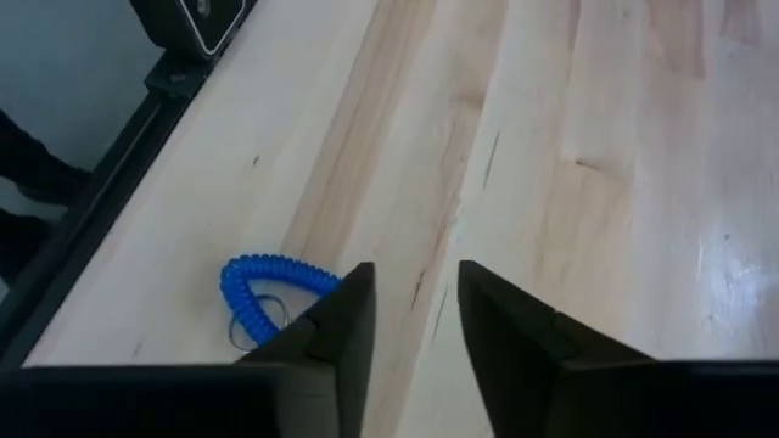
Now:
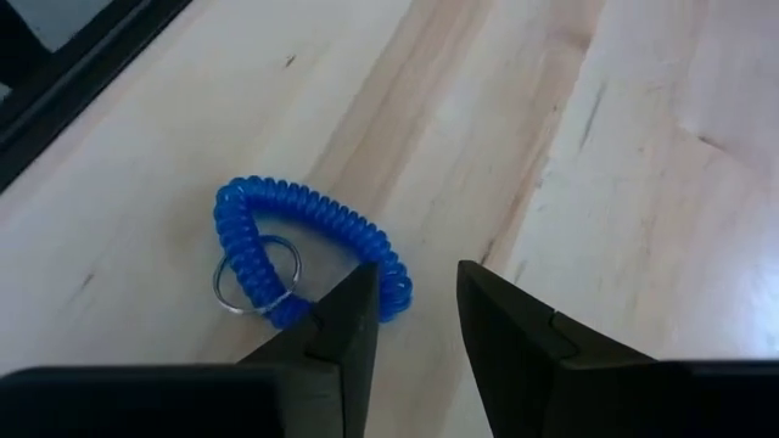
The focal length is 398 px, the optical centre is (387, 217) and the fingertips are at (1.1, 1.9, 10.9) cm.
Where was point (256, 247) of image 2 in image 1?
[254, 306]
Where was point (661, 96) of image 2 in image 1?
[545, 134]
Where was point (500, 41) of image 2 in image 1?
[414, 114]
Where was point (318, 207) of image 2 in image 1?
[294, 269]
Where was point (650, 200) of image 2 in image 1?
[541, 218]
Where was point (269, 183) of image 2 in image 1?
[256, 258]
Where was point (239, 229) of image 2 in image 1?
[240, 296]
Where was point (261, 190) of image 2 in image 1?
[251, 264]
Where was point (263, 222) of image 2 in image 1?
[256, 286]
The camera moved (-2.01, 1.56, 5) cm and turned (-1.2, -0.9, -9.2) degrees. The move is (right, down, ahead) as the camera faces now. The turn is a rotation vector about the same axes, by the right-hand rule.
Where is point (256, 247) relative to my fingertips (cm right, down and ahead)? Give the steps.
In image 1: (254, 306)
Lens distortion: small
Corrected for the turn = (254, 306) rotated by (1.2, 0.9, 9.2) degrees = (250, 275)
Shift in y = 275 − 247 = 28 px
Pixels from centre = 275 − 217 = 58 px
Depth = (focal length × move down − pixels from centre × move ahead) ÷ shift = (398 × 1.56 − 58 × 5) ÷ 28 = (620.88 − 290) ÷ 28 = 330.88 ÷ 28 = 11.8 cm
Right of the camera = (x − centre x) × depth ÷ focal length = (256 − 387) × 11.8 ÷ 398 = -3.9 cm
Down from the camera = (y − centre y) × depth ÷ focal length = (247 − 217) × 11.8 ÷ 398 = 0.9 cm
Offset = (right, down, depth) − fingertips = (-3.9, 0.9, 11.8) − (1.1, 1.9, 10.9) = (-5.0, -1.0, 0.9) cm
Between the fingers? maybe
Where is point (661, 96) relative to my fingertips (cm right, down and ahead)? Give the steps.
In image 1: (545, 134)
Lens distortion: small
Corrected for the turn = (545, 134) rotated by (1.2, 0.9, 9.2) degrees = (565, 152)
Shift in x = 565 − 661 = -96 px
Pixels from centre = 565 − 387 = 178 px
Depth = (focal length × move right − pixels from centre × move ahead) ÷ shift = (398 × (-2.01) − 178 × 5) ÷ (-96) = (-799.98 − 890) ÷ (-96) = -1689.98 ÷ (-96) = 17.6 cm
Right of the camera ≈ 12.3 cm
Down from the camera ≈ -5.4 cm
Offset = (right, down, depth) − fingertips = (12.3, -5.4, 17.6) − (1.1, 1.9, 10.9) = (11.2, -7.3, 6.7) cm
Between the fingers? no
